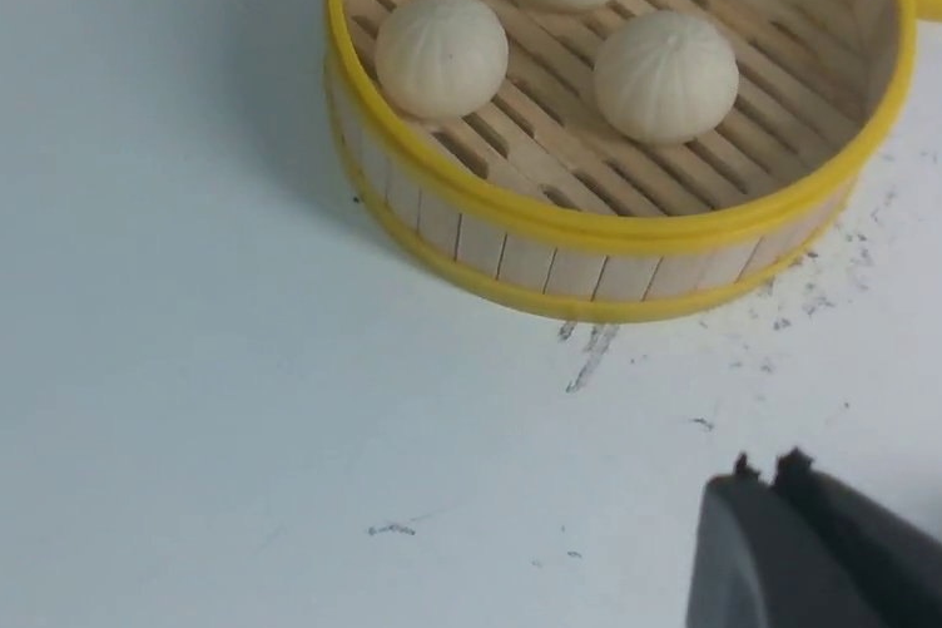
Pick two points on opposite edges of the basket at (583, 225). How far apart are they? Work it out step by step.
Actual span ≈ 20.9 cm
Edges: (326, 67), (911, 67)
Span in pixels = 911 − 326 = 585 px
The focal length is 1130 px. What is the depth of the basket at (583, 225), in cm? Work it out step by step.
Distance from the camera = focal length × actual span ÷ span in pixels = 1130 × 20.9 ÷ 585 = 40.4 cm
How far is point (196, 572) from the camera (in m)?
0.40
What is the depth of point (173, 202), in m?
0.48
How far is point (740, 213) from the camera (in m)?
0.38
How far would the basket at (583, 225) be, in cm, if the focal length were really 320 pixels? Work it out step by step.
Distance from the camera = focal length × actual span ÷ span in pixels = 320 × 20.9 ÷ 585 = 11.4 cm
